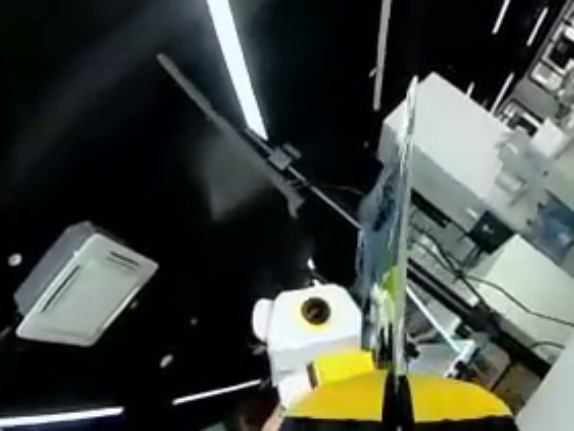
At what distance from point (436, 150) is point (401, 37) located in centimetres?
125.0

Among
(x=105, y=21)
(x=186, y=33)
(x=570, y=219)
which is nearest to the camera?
(x=105, y=21)

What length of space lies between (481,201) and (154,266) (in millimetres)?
3069

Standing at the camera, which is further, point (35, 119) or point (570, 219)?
point (570, 219)

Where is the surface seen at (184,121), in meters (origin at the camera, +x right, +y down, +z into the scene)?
(-0.668, -0.574, 2.652)

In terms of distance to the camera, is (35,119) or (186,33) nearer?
(35,119)

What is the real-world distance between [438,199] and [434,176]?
1.142 ft

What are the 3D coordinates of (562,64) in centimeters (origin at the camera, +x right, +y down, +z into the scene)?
(356.7, -201.5, 457.8)

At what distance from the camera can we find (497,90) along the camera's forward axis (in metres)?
5.397

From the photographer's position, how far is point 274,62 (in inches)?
115.76

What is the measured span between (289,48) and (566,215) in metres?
2.754

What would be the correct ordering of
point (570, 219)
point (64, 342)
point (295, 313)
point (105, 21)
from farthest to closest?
1. point (570, 219)
2. point (64, 342)
3. point (105, 21)
4. point (295, 313)

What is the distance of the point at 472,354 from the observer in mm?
581

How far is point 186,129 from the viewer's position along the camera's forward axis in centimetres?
270.0

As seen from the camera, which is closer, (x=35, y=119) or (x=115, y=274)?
(x=35, y=119)

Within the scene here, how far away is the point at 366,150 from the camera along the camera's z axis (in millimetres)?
4768

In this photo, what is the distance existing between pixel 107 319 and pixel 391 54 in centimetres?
334.7

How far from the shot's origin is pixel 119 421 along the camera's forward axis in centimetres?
427.3

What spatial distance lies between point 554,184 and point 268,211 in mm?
2551

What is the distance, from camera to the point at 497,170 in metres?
3.915

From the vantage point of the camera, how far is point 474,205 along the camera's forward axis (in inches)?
159.58

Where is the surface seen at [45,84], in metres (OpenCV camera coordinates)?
(-1.255, -0.596, 1.854)

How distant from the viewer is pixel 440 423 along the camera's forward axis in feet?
0.264
